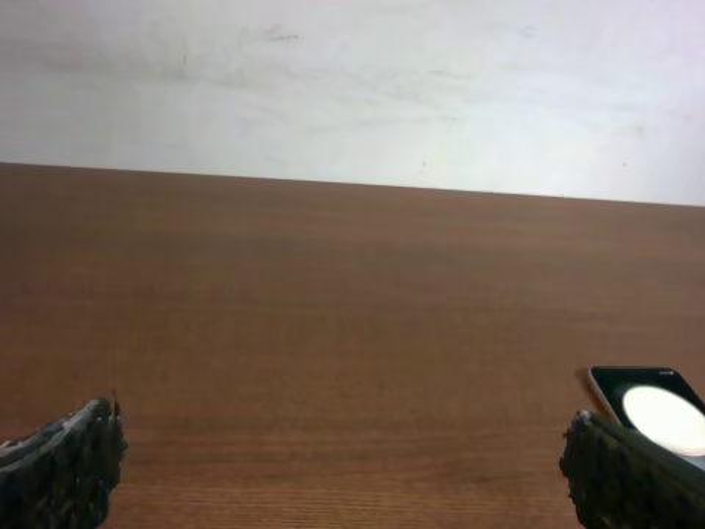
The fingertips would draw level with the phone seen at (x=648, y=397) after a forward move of 188 millimeters.
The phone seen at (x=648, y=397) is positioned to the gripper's right.
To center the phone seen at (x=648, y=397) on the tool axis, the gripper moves 208 millimeters right and 158 millimeters down.
